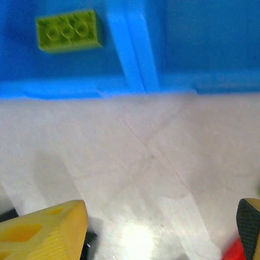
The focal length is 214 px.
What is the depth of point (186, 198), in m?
0.234
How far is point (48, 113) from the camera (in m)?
0.250
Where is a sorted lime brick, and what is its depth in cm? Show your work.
Pixel: (70, 30)
Endpoints: (37, 36), (100, 27)
Size in pixels = sqrt((100 - 37)**2 + (36 - 27)**2) = 64 px
True size ~ 6.6 cm
Depth = focal length * true size / size in pixels = 214 * 6.6 / 64 = 22.1 cm
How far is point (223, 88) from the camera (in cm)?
17.6
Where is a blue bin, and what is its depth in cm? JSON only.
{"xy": [215, 81], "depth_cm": 17.0}
